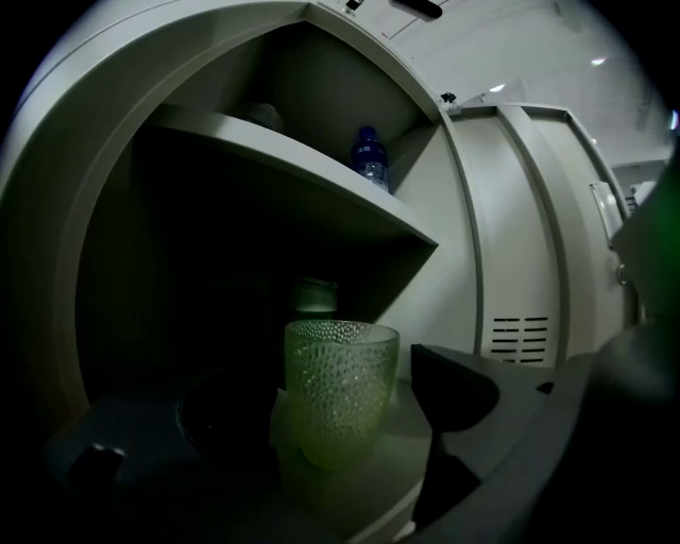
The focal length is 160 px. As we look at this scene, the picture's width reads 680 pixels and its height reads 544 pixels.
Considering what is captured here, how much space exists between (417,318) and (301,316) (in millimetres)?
151

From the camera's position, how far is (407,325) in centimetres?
21.1

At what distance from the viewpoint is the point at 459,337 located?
0.15m

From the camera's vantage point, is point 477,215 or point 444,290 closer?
point 477,215

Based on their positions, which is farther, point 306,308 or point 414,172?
point 414,172

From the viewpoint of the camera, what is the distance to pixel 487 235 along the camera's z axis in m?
0.14

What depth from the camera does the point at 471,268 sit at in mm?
157

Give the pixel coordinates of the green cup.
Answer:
(341, 389)

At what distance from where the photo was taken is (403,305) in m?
0.22

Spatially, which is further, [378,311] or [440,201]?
[378,311]

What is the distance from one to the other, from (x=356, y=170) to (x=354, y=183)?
160 mm

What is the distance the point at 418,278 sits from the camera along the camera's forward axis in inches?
8.30

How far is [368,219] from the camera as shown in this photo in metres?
0.15

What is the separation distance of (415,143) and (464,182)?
13.9cm

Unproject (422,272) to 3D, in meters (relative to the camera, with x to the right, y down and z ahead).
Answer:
(0.110, 0.000, 0.207)

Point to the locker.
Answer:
(211, 267)

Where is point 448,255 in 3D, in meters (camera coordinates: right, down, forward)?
(0.136, -0.021, 0.181)

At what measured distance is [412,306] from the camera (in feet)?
0.69

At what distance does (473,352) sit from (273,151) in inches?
9.99
